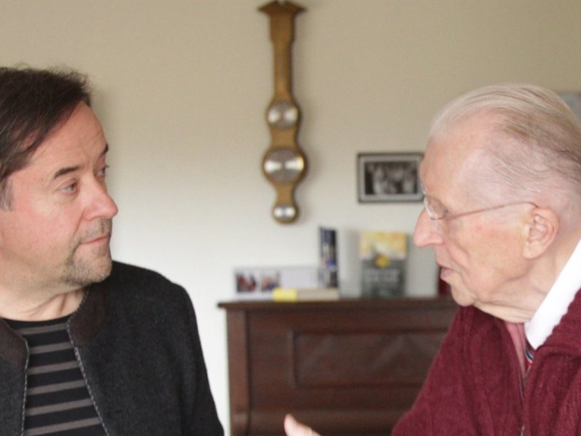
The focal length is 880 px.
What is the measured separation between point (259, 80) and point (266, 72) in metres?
0.05

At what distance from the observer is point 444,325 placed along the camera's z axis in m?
4.16

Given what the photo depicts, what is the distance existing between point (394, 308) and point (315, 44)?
1.44 m

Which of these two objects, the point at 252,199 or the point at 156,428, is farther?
the point at 252,199

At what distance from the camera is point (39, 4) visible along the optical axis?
4617mm

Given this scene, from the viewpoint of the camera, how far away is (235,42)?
15.0ft

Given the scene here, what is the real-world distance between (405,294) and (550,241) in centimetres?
297

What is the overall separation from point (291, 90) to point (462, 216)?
304 cm

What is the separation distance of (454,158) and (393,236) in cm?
291

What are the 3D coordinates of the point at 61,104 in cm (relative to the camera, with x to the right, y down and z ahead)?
(-43, -21, 165)

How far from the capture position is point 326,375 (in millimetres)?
4175

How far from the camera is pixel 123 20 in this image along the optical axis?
461cm

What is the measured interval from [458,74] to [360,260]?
1.09 m

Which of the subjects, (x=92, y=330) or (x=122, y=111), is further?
(x=122, y=111)

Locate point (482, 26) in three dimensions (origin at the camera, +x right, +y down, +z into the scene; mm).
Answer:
(994, -986, 4572)

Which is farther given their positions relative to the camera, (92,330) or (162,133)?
(162,133)

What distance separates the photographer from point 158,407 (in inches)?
70.1

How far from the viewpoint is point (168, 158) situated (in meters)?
4.64

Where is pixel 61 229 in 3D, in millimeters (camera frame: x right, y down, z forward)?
(-428, 22, 1647)

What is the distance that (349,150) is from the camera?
15.1 ft

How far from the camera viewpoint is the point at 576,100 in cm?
452
